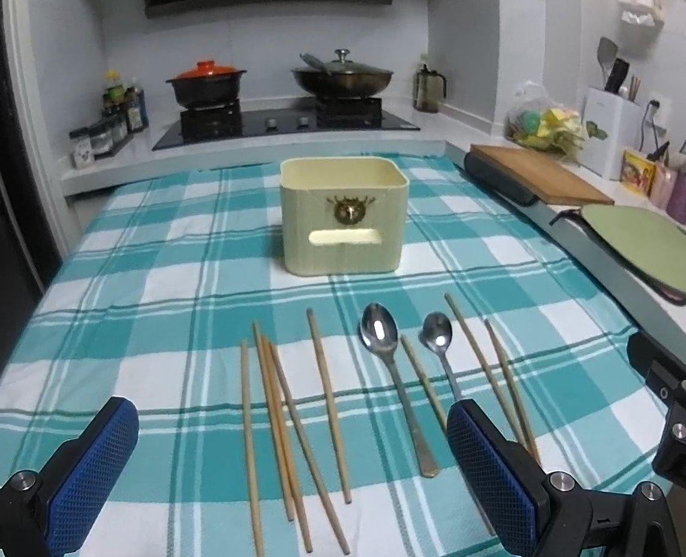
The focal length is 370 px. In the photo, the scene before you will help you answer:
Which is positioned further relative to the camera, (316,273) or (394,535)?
(316,273)

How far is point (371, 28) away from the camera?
1197 millimetres

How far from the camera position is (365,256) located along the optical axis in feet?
1.583

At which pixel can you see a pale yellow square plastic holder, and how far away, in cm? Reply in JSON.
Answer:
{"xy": [345, 223], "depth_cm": 44.9}

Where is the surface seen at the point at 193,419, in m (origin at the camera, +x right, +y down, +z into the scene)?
(-0.131, 0.128, 0.296)

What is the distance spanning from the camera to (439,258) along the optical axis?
535 millimetres

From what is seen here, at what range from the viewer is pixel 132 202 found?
2.288 feet

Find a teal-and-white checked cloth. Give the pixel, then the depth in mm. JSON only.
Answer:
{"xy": [186, 235], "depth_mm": 570}

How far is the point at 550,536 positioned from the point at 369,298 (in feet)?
1.320

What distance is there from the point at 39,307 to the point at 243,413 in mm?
370

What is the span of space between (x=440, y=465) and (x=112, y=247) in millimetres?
588

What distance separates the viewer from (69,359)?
33.4cm

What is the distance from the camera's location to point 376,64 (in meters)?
1.287

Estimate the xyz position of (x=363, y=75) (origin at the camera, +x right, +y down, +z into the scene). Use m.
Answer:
(0.076, -0.580, 0.951)

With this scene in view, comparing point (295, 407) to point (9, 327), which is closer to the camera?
point (295, 407)

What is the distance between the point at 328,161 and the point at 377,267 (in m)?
0.172

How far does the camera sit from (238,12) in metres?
1.052

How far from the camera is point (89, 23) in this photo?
0.795 m

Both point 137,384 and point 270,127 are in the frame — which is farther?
point 270,127
